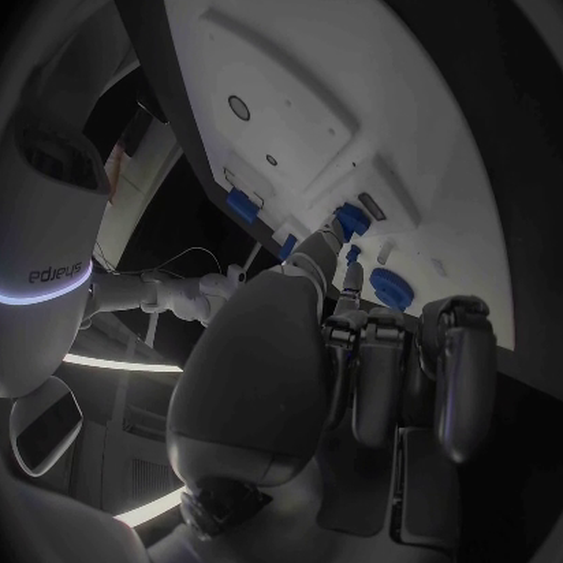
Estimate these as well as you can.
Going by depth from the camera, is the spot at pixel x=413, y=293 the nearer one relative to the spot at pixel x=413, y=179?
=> No.
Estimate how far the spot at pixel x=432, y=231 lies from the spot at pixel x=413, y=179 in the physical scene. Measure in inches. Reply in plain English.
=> Straight-line distance, the spot at pixel x=413, y=179 to the spot at pixel x=432, y=231: 1.5 inches.
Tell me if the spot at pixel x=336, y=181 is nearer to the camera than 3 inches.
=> No.
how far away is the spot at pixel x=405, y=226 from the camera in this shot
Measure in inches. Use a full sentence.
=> The camera is separated from the spot at pixel x=405, y=226 by 4.3 inches.
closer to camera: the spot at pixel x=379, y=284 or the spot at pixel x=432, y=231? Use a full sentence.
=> Looking at the spot at pixel x=379, y=284 and the spot at pixel x=432, y=231, what sits nearer the lens is the spot at pixel x=432, y=231.
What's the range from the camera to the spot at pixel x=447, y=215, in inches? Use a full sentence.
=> Along the camera's viewing axis, the spot at pixel x=447, y=215 is 3.3 inches out.
